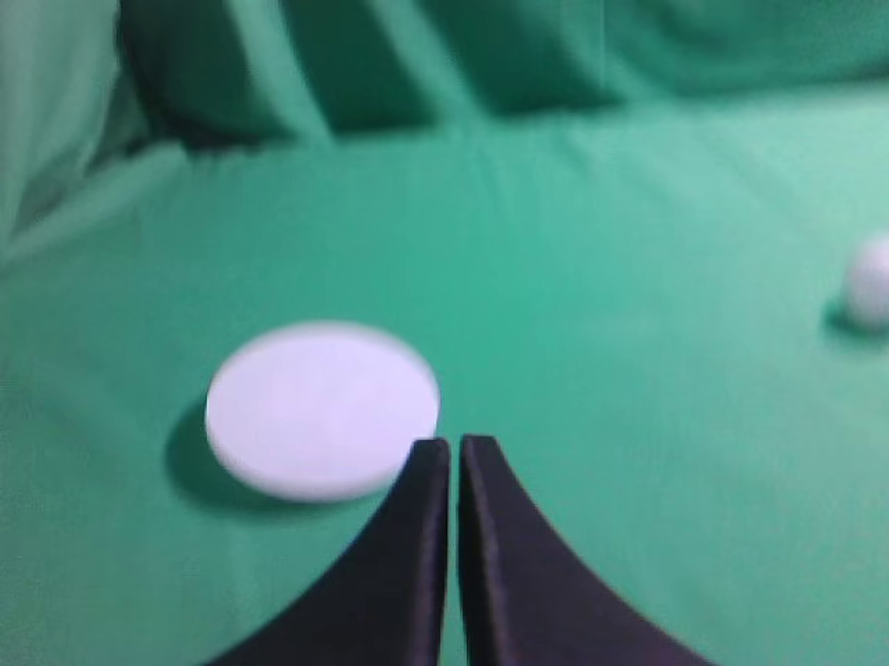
Input: How far away from the fingertips is the white dimpled ball located at (868, 269)?
Output: ~376 mm
Input: What is the lateral distance, with direction, from the gripper tips to the round white plate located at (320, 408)?
Output: Left 68 mm
Input: how far is the round white plate in front of gripper along the direction its pointing
Output: ~208 mm
